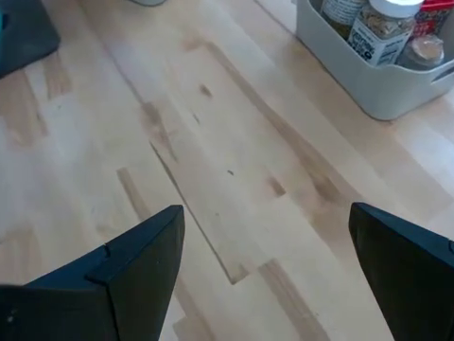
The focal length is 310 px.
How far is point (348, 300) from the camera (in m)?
0.252
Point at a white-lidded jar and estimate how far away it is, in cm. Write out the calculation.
Pixel: (384, 23)
Edges: (357, 16), (409, 37)
Size in the image = √((409 − 357)² + (37 − 16)²) = 56 px
Physical size ≈ 5.3 cm
Depth = focal length × physical size / size in the image = 310 × 5.3 / 56 = 29.3 cm
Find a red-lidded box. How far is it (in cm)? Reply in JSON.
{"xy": [430, 18], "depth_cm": 31.1}
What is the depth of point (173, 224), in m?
0.091
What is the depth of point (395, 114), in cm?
32.2
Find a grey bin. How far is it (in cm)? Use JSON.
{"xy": [389, 89], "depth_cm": 29.2}
